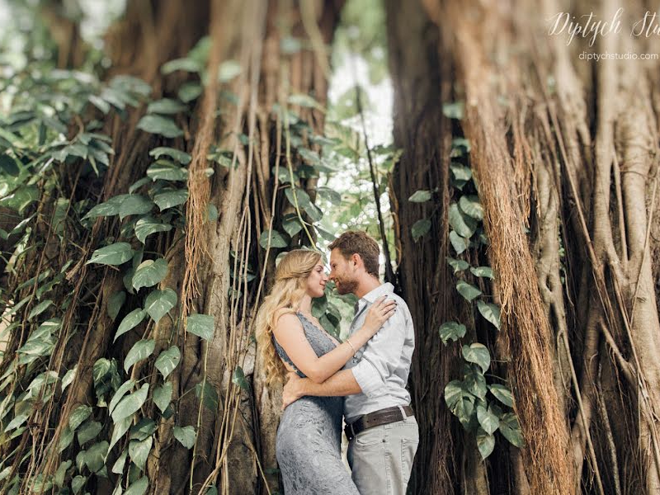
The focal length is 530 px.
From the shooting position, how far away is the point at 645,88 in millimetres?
1564

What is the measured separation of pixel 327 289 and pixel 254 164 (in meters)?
0.59

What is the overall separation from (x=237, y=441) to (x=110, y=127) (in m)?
1.30

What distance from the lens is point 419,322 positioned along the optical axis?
208 cm

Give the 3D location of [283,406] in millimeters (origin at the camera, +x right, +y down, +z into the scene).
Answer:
(-149, 508, 1701)

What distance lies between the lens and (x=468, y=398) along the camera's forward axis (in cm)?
183

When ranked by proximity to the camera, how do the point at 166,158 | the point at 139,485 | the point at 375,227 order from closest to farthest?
the point at 139,485 < the point at 166,158 < the point at 375,227

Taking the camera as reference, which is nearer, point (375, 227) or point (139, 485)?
point (139, 485)

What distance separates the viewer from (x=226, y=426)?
1.66 metres

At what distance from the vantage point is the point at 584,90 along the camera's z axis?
79.8 inches

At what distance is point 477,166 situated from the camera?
1832 millimetres

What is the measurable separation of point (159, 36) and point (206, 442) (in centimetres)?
135

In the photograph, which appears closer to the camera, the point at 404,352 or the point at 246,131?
the point at 404,352

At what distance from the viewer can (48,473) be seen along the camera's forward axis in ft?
5.48

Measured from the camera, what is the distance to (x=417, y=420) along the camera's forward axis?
1.98 metres

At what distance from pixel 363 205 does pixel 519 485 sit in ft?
4.46

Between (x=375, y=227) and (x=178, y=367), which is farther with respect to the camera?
(x=375, y=227)

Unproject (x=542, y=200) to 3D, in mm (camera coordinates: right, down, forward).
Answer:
(809, -180, 2015)

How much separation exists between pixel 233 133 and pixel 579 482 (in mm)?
1627

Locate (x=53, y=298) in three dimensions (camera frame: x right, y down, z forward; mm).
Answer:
(-1011, 185, 1947)

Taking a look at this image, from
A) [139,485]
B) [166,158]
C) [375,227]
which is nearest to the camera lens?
[139,485]

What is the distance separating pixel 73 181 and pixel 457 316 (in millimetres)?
1574

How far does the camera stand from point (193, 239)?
68.7 inches
